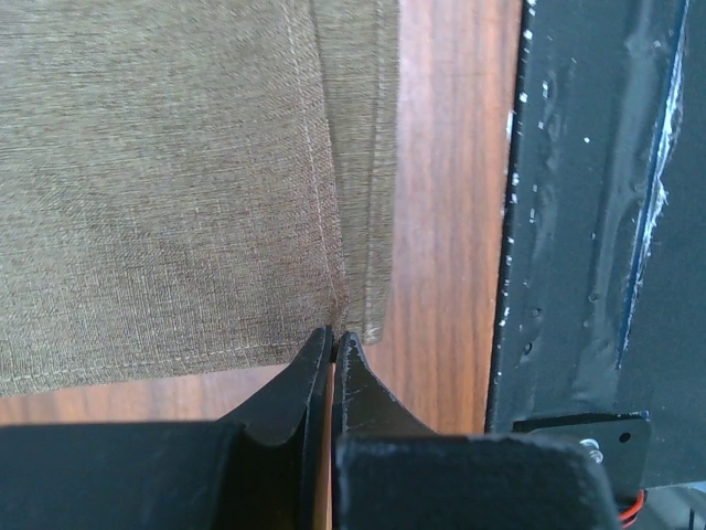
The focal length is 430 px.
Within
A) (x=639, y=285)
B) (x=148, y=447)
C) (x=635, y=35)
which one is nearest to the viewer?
(x=148, y=447)

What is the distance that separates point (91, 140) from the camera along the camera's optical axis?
153 mm

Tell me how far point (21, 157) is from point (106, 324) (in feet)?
0.224

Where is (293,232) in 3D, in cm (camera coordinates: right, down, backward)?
(-2.6, -1.4, -17.0)

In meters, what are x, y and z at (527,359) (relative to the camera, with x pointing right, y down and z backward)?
(0.079, 0.043, -0.203)

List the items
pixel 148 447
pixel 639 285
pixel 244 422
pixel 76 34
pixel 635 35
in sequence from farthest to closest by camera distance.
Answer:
pixel 639 285 > pixel 635 35 > pixel 76 34 > pixel 244 422 > pixel 148 447

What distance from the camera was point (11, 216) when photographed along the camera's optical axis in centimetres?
15.8

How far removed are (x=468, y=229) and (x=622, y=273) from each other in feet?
0.251

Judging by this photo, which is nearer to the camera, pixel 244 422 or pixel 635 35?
pixel 244 422

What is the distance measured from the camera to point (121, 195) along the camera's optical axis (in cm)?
16.0

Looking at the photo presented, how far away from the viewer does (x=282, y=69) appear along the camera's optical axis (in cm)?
15.3

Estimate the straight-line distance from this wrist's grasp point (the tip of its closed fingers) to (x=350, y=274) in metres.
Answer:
0.037

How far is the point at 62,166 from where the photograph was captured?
155 mm

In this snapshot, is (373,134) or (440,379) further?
(440,379)

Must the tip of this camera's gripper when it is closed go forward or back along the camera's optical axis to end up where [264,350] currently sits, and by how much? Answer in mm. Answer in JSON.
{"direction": "forward", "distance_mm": 36}

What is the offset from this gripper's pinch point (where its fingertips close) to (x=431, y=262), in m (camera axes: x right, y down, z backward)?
(0.039, -0.027, -0.036)

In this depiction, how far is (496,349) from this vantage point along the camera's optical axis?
0.658 feet

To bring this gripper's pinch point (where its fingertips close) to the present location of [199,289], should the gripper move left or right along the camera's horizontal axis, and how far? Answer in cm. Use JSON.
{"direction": "left", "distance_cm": 5.7}

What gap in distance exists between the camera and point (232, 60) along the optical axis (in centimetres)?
15.0

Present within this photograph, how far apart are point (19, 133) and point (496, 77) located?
0.578ft

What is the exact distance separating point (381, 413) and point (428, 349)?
0.121 meters

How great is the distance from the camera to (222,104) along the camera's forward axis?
0.154 meters

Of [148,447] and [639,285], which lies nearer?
[148,447]

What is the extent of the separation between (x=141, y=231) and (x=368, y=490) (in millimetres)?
162

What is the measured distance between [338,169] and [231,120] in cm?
4.3

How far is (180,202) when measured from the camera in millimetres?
163

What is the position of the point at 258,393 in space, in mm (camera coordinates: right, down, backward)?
(-21, 26, -89)
